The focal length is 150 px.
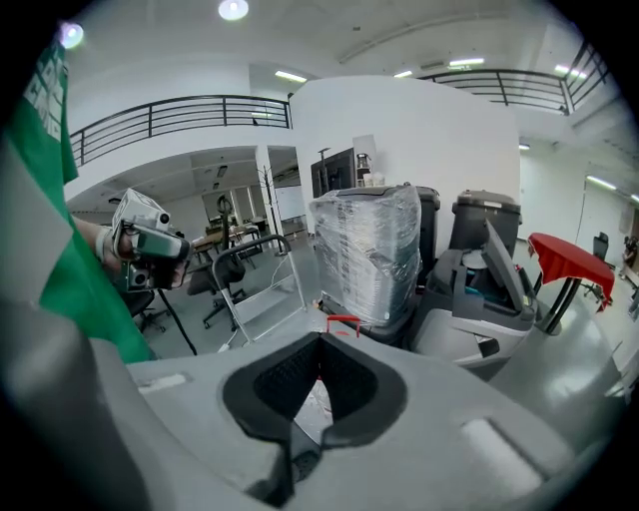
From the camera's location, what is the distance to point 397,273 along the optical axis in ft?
2.556

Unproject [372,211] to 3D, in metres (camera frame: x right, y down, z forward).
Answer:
(0.261, -0.244, 0.706)

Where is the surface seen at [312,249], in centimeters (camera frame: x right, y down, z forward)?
(-17.5, -23.2, 312.3)

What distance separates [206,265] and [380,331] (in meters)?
1.389

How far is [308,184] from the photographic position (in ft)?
10.811

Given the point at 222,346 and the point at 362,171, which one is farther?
the point at 222,346

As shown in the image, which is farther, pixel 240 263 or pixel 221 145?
pixel 221 145

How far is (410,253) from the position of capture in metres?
0.800

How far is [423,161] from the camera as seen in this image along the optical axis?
144.9 cm

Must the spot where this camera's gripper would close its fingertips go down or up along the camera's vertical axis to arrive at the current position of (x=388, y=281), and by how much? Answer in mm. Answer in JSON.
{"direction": "down", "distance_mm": 69}

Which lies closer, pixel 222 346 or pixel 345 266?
pixel 345 266

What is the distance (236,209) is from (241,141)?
12.736ft

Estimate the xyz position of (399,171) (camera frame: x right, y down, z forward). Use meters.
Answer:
(1.075, -1.206, 1.726)

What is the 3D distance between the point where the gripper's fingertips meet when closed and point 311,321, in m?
1.071

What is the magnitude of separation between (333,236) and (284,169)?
607.8cm

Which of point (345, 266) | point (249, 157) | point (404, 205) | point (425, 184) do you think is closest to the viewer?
point (404, 205)

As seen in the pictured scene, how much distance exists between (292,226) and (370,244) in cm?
393.6

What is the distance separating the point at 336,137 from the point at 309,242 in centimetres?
228.6

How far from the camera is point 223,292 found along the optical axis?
0.729m

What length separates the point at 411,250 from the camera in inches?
31.37

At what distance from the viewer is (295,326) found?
105.5cm

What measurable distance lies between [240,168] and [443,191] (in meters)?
5.241

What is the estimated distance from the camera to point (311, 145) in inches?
108.27

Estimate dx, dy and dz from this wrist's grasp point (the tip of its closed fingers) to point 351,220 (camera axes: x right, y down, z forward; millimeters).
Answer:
(179, -271, 688)

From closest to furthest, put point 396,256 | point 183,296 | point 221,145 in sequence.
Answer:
point 396,256 < point 183,296 < point 221,145

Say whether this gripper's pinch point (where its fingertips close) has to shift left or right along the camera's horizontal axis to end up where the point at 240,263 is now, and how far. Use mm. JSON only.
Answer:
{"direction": "left", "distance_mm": 800}

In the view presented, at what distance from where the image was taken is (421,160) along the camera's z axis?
1.461 m
